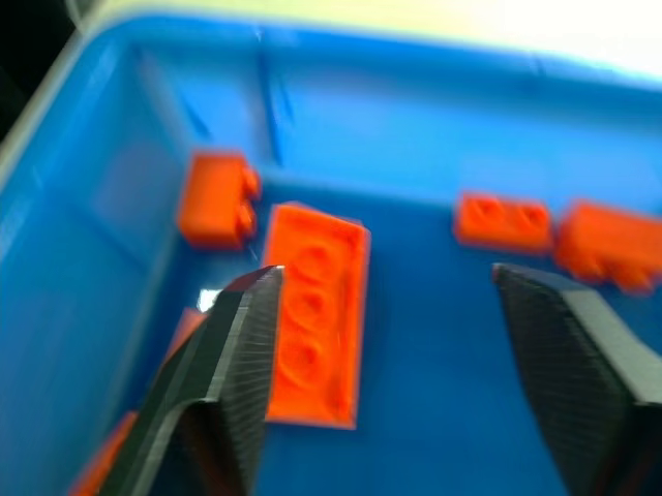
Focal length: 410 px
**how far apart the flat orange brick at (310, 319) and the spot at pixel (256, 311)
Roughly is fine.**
5 cm

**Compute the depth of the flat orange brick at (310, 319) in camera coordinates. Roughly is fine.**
13 cm

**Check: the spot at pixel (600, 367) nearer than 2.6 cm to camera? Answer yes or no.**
no

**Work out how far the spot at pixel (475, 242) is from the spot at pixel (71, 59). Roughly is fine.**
15 cm

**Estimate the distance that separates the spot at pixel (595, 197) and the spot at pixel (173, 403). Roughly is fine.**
16 cm

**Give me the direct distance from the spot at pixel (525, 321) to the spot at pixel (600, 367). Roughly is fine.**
2 cm

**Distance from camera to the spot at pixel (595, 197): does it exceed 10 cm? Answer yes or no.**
yes

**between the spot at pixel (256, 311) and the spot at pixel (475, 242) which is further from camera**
the spot at pixel (475, 242)

